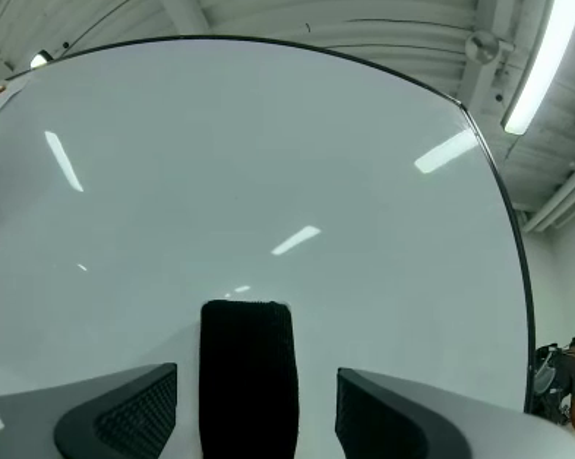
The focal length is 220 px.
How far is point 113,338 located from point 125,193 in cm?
11.6

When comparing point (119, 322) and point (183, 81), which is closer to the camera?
point (119, 322)

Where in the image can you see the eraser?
(247, 367)

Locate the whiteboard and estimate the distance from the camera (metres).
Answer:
(227, 177), 0.179 metres

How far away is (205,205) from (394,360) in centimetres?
18.3

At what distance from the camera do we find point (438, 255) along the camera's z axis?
185 mm

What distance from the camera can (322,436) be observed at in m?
0.105

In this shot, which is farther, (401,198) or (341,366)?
(401,198)

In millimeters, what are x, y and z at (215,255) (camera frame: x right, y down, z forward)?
(-50, 17, 148)

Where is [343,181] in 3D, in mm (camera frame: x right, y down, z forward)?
(50, -43, 199)

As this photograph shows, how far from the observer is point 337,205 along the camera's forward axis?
0.186 metres

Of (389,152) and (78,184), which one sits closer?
(78,184)

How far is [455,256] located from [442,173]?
10.6cm

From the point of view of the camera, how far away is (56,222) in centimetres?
13.3

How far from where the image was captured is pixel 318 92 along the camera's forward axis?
0.263m

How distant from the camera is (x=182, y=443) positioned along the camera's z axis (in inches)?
3.43

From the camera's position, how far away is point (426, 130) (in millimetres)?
276

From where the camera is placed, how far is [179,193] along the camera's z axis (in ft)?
0.540

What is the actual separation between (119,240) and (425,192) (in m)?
0.282
